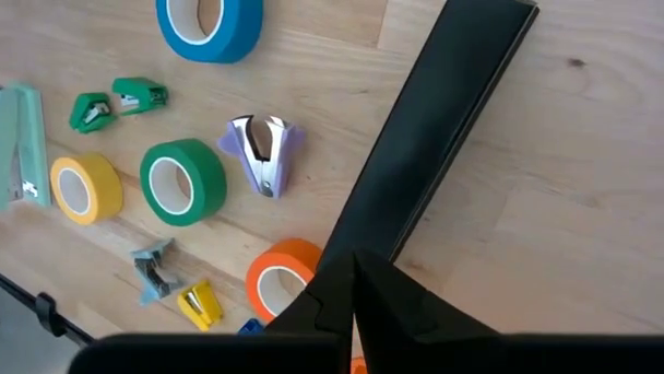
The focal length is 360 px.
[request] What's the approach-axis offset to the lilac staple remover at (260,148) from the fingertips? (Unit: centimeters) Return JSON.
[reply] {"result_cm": 14.2}
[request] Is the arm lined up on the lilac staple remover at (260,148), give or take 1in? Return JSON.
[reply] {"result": false}
